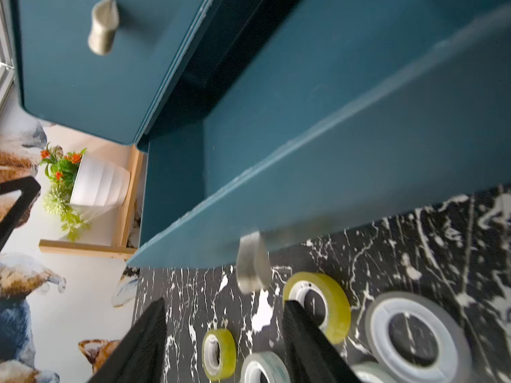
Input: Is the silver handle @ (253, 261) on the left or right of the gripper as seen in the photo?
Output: Right, judging by the image.
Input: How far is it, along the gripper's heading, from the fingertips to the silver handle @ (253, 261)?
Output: 0.3 inches.
